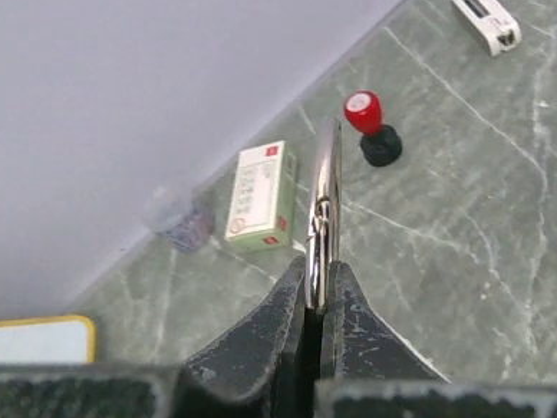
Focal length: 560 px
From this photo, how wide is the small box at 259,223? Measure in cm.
Approximately 6.2 cm
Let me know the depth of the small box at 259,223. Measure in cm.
Approximately 54.3 cm
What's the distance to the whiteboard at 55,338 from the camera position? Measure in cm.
Approximately 54.7 cm
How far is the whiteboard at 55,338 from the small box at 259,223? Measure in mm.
Approximately 231 mm
